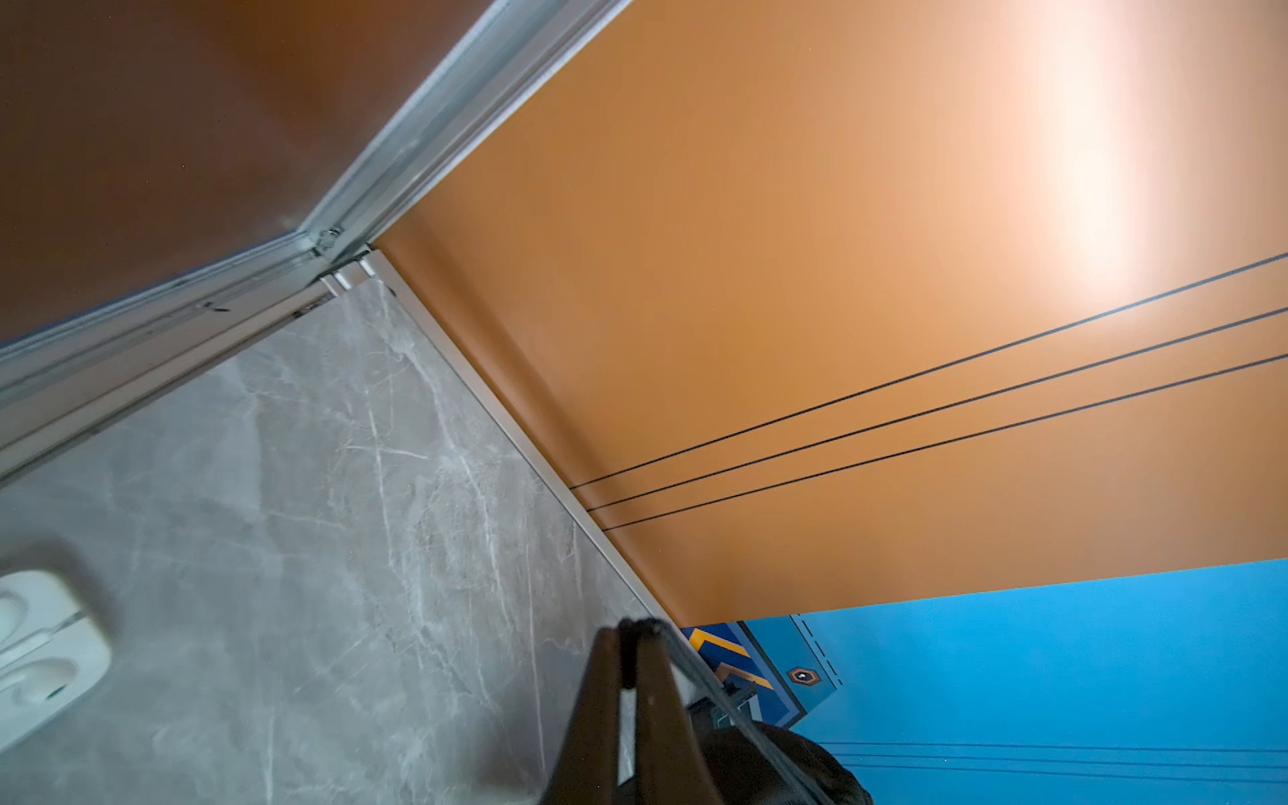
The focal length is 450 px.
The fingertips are 27 centimetres off the floor.
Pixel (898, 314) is 36 centimetres above the floor.
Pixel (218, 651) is 0 centimetres above the floor.
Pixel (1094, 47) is 48 centimetres above the floor.
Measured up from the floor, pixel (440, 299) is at 0 centimetres.
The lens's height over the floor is 34 centimetres.
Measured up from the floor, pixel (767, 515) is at 18 centimetres.
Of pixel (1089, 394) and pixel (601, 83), pixel (601, 83) is lower.
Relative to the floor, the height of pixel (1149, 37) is 50 centimetres.
